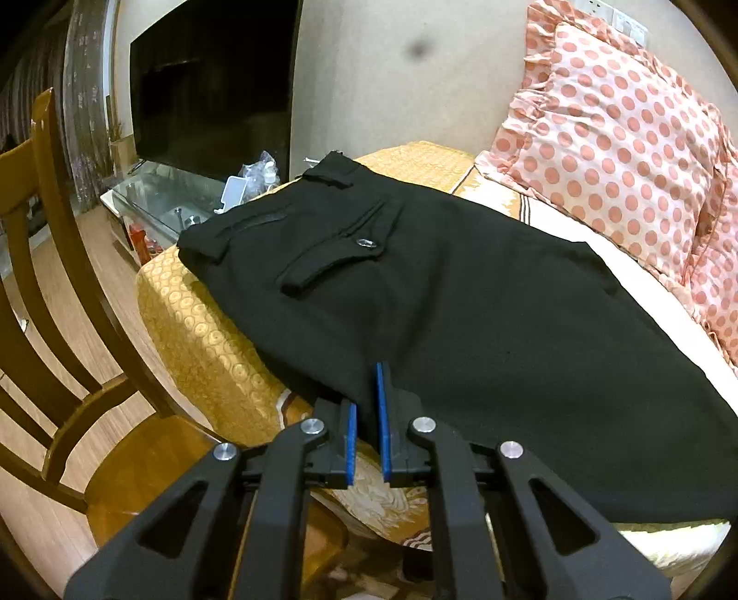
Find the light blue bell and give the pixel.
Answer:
I don't see any light blue bell in this image.
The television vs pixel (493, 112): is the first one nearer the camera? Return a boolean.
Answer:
False
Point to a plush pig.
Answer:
I can't find the plush pig in this picture.
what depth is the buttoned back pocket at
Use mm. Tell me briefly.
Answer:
Estimated at 146 mm.
